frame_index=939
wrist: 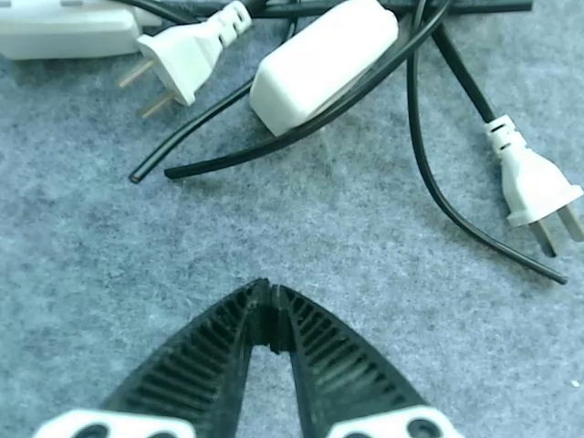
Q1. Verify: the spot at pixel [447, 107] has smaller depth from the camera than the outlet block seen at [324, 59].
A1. No

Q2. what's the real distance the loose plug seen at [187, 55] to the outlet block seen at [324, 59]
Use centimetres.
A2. 5.0 cm

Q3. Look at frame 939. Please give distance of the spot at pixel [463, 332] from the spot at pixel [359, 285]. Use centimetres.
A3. 4.0 cm

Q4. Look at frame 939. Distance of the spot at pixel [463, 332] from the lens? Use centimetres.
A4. 14.8 cm

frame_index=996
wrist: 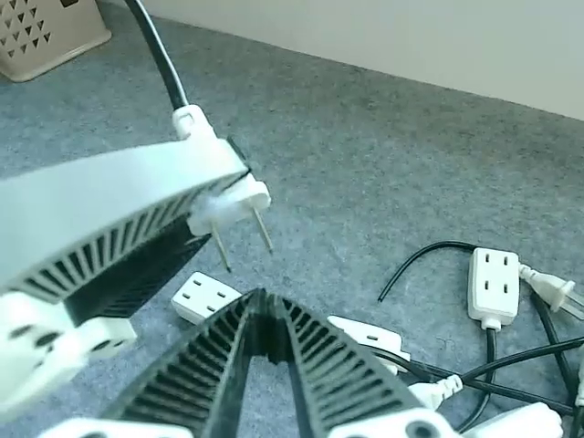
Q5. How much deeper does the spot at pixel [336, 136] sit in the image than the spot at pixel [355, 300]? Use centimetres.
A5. 10.7 cm

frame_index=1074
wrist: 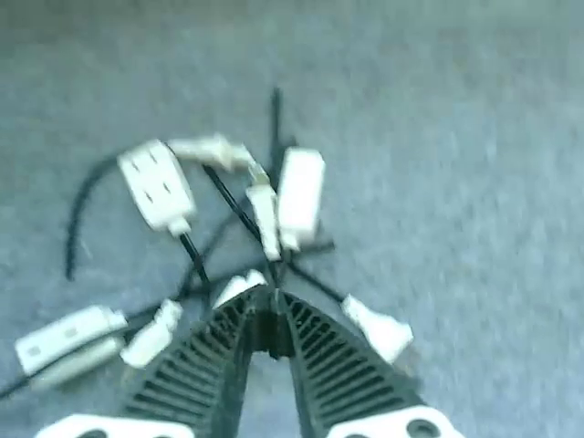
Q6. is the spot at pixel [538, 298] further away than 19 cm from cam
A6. Yes

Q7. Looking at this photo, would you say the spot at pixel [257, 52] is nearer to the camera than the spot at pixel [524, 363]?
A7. No

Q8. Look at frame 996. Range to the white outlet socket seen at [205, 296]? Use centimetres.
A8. 29.1 cm

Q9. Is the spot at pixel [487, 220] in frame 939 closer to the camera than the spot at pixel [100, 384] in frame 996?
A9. Yes

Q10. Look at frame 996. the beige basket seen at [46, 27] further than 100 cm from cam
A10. No

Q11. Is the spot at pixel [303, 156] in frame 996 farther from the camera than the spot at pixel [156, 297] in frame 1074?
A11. Yes

